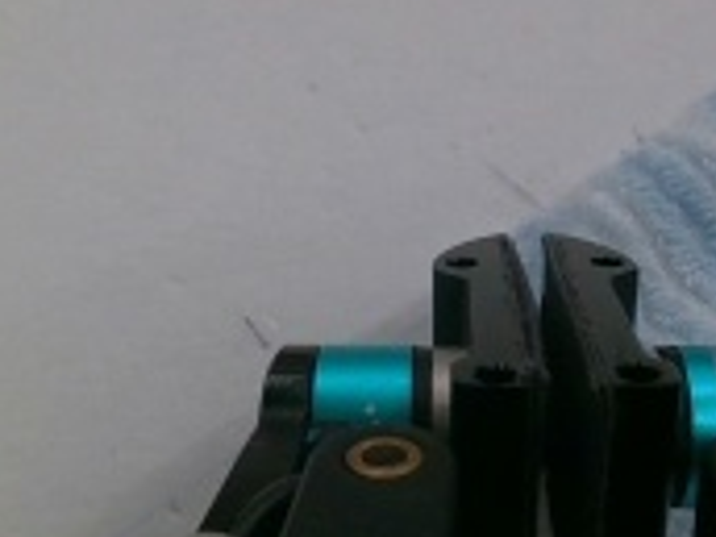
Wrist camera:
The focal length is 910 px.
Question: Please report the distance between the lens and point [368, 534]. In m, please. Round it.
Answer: 0.06 m

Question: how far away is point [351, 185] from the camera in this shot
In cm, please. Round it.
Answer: 13 cm

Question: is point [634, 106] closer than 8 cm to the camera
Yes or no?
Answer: No

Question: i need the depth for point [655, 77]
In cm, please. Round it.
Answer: 15 cm

